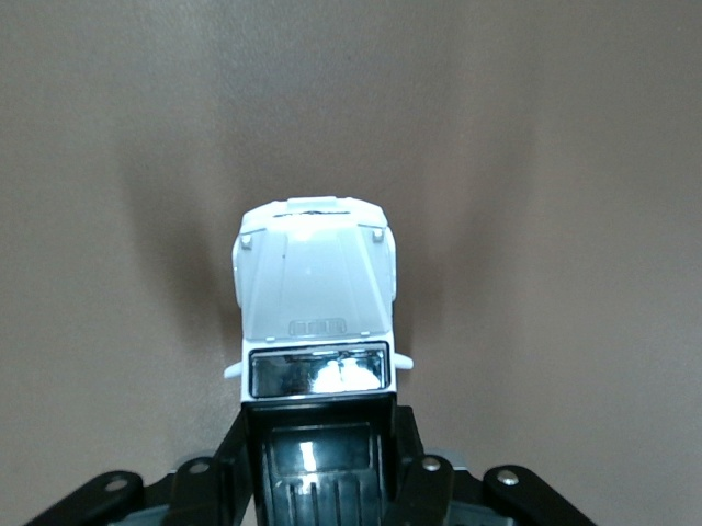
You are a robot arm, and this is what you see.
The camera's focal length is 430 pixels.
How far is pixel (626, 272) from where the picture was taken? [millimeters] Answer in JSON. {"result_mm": 177}
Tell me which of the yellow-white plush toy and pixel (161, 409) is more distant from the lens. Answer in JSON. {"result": null}
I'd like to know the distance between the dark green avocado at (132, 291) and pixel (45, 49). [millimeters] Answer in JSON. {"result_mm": null}
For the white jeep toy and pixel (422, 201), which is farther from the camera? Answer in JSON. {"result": "pixel (422, 201)"}
